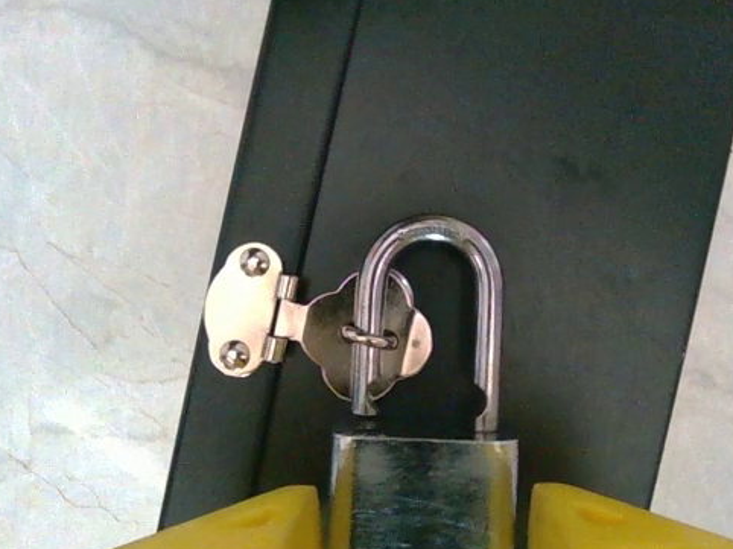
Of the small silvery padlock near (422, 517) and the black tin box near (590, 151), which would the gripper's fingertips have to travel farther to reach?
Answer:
The black tin box
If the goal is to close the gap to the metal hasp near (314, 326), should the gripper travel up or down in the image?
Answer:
Up
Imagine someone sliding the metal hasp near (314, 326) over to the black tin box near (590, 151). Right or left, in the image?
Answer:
Right
